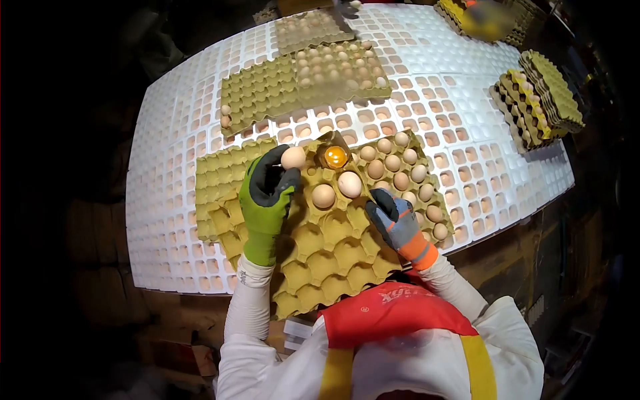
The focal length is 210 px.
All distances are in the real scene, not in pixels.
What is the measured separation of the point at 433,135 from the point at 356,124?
26.4cm

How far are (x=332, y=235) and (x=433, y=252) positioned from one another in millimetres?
171

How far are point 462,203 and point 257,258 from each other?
56.4 centimetres

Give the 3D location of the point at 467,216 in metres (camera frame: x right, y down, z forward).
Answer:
(0.436, 0.067, 0.493)

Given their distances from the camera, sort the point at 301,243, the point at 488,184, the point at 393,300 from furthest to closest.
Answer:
the point at 488,184 → the point at 301,243 → the point at 393,300

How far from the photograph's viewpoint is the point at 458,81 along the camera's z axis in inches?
22.88

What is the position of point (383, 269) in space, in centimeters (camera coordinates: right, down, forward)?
(11.2, 13.5, 33.8)

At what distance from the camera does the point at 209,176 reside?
57.0cm

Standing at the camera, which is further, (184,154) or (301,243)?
(184,154)

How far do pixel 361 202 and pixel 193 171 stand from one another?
24.45 inches

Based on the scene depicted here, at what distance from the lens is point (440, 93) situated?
0.597 metres

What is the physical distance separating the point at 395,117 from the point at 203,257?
2.504 feet

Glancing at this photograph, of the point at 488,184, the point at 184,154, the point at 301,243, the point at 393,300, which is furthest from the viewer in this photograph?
the point at 184,154

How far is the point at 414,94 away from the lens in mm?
634

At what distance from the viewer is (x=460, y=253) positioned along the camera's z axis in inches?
54.70

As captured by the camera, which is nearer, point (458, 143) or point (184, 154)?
point (458, 143)

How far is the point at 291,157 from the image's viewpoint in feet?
0.892

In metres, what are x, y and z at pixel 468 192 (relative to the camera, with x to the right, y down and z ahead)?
(0.474, -0.003, 0.531)

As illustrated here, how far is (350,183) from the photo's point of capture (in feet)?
1.026

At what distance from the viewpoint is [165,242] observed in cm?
60.7

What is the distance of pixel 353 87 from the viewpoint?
22.70 inches

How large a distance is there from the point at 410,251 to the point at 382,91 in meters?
0.507

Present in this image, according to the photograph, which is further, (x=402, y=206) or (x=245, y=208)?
(x=402, y=206)
